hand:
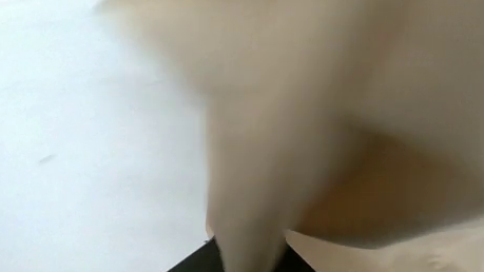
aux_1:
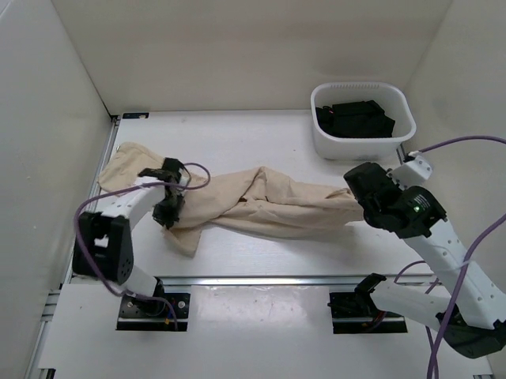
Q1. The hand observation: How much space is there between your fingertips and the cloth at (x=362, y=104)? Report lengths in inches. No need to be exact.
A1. 2 inches

